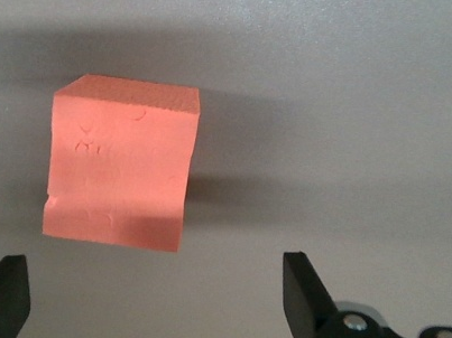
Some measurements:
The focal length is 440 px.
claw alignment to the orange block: 1.7 cm to the left, 3.3 cm up
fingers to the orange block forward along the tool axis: 2.2 cm
